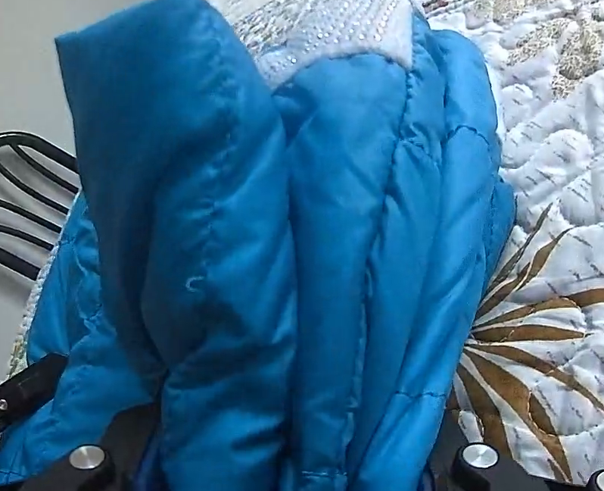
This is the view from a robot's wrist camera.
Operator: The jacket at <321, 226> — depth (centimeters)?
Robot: 8.6
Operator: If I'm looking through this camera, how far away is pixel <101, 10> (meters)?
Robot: 1.245
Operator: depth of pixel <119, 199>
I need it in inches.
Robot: 3.3
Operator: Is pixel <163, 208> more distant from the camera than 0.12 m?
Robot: No
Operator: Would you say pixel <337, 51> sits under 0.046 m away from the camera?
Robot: No
